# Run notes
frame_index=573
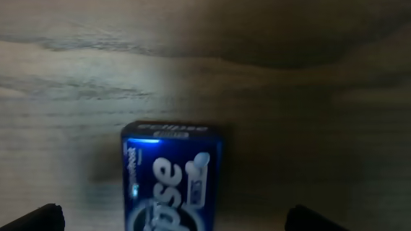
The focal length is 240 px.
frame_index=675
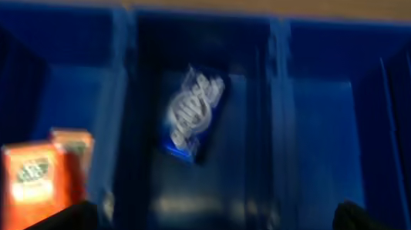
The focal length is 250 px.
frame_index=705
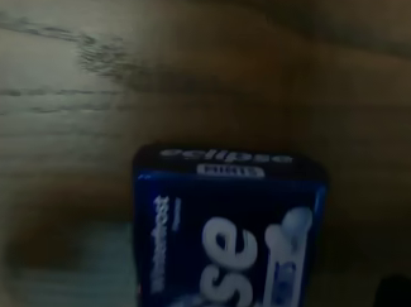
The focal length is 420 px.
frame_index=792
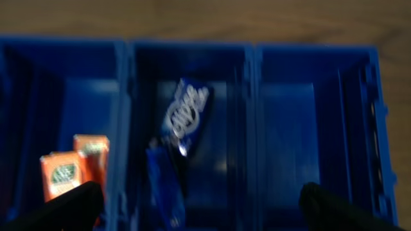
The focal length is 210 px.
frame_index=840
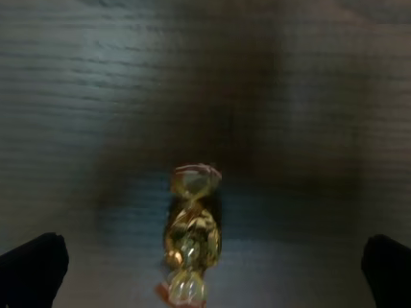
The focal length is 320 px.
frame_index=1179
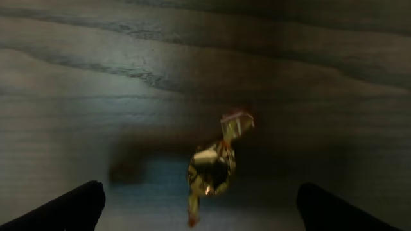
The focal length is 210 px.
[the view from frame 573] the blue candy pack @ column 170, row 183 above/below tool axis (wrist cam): Up: 1.2 cm
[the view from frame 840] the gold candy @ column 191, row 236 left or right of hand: Left
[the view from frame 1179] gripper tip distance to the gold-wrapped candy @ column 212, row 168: 1.0 cm
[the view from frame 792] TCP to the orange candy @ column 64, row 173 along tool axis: 5.8 cm
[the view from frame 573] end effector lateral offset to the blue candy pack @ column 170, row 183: Left: 0.3 cm
